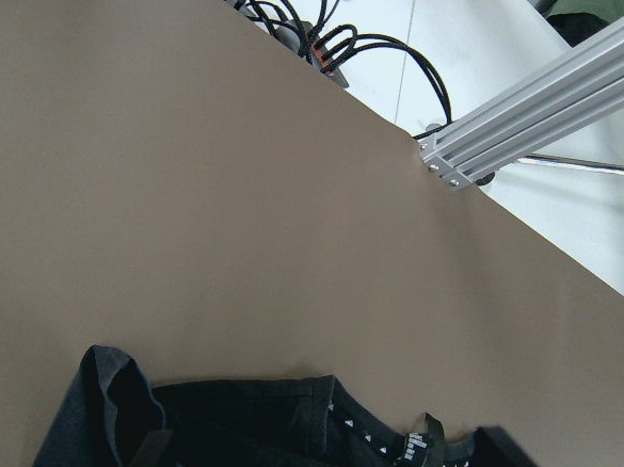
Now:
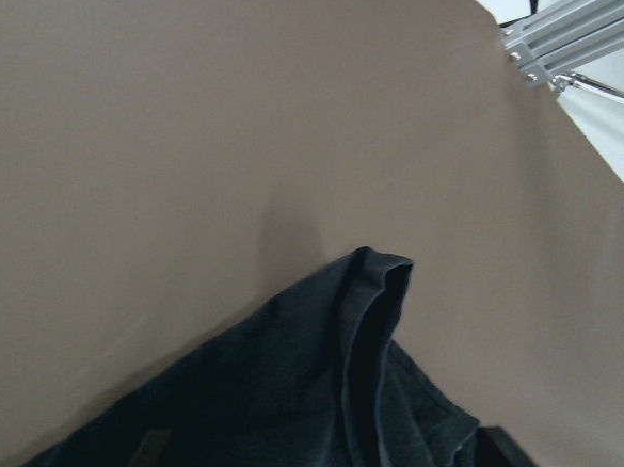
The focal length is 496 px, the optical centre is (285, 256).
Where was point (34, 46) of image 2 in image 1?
[14, 222]
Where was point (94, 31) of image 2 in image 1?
[71, 194]
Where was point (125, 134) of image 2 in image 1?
[108, 290]
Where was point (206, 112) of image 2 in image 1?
[186, 249]
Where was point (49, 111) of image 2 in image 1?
[33, 283]
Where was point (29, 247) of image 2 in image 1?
[22, 427]
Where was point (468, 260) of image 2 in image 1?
[464, 341]
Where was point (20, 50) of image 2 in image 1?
[1, 229]
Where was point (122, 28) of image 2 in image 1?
[97, 185]
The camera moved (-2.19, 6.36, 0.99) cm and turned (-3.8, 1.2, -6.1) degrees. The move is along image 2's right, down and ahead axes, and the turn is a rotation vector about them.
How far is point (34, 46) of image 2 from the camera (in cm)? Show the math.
Same point in image 1: (14, 222)
Lens distortion: small
Without the rotation = (14, 222) rotated by (3.8, -1.2, 6.1) degrees = (5, 158)
Disparity in y = 158 - 46 = 112 px
Pixels from centre = 158 - 256 = -98 px
Depth = (focal length × move down - pixels from centre × move ahead) / disparity = (496 × 6.36 - (-98) × 0.99) / 112 = (3154.56 - (-97.02)) / 112 = 3251.58 / 112 = 29.0 cm
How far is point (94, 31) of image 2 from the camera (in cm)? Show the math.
Same point in image 1: (71, 194)
Lens distortion: small
Without the rotation = (71, 194) rotated by (3.8, -1.2, 6.1) degrees = (66, 136)
Disparity in y = 136 - 31 = 105 px
Pixels from centre = 136 - 256 = -120 px
Depth = (focal length × move down - pixels from centre × move ahead) / disparity = (496 × 6.36 - (-120) × 0.99) / 105 = (3154.56 - (-118.8)) / 105 = 3273.36 / 105 = 31.2 cm
